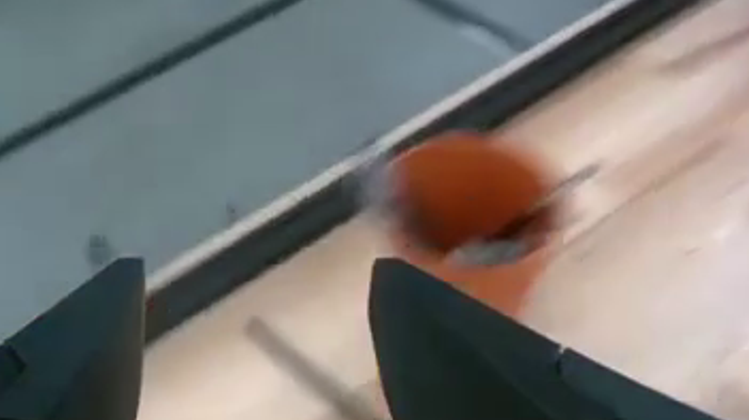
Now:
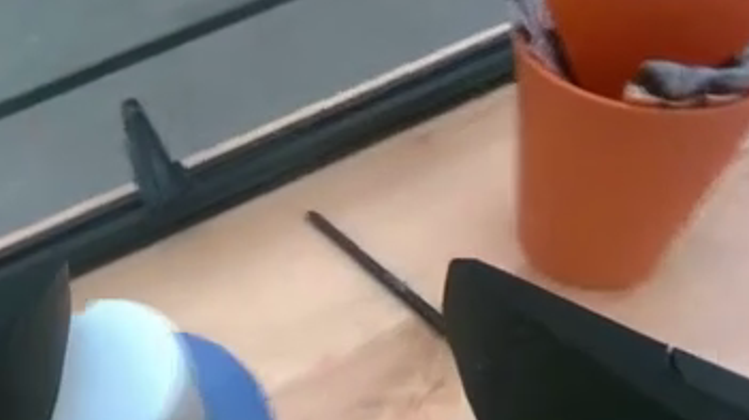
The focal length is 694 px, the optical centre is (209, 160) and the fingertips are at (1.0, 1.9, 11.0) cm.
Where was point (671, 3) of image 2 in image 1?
[474, 178]
